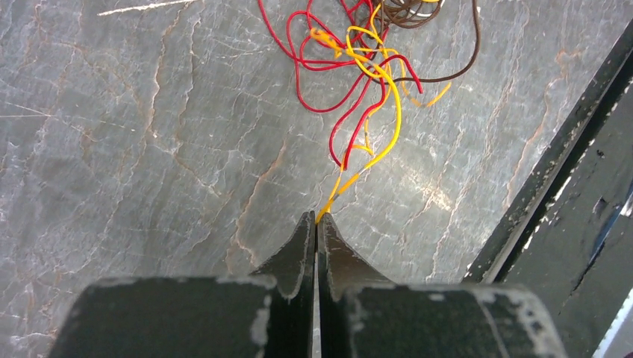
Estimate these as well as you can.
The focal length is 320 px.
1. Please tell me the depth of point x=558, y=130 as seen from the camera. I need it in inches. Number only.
11.2
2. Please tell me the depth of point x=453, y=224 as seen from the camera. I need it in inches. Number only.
10.4
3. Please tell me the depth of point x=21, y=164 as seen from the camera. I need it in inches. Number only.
8.1
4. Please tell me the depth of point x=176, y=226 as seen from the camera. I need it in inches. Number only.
8.8
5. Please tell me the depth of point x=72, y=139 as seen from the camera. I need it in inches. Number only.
8.3
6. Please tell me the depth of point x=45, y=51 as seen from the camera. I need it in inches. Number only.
8.2
